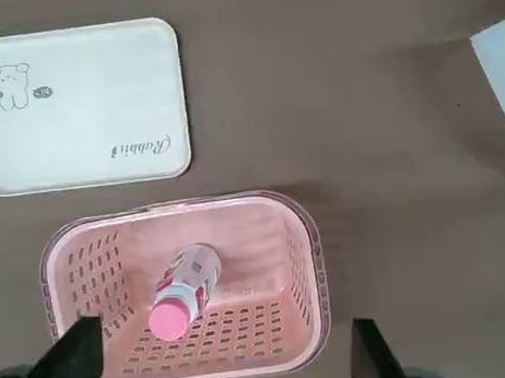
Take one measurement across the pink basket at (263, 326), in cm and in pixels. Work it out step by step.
True size ~ 29.8 cm
Edge pixels: (47, 312), (324, 274)
Size in pixels = sqrt((324 - 47)**2 + (312 - 274)**2) = 280 px
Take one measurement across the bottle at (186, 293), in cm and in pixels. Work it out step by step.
True size ~ 5.8 cm
Edge pixels: (161, 281), (207, 304)
Size in pixels = sqrt((207 - 161)**2 + (304 - 281)**2) = 51 px
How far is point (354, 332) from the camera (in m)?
0.131
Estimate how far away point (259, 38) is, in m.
0.586
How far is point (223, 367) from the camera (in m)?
0.468
